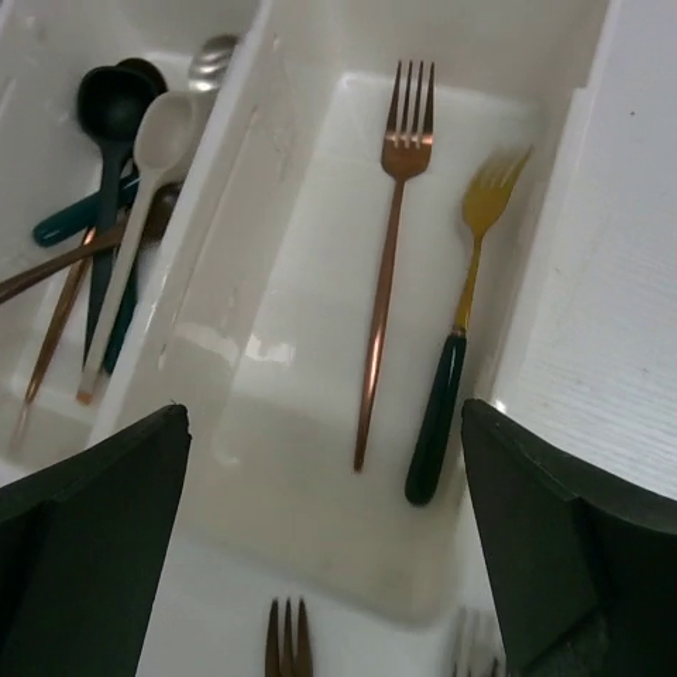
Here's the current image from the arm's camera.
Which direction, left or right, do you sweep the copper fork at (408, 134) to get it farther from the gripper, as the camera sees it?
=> right
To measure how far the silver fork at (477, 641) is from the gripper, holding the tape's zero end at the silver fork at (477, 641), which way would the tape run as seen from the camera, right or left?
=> left
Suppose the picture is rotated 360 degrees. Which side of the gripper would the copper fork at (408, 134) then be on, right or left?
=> right
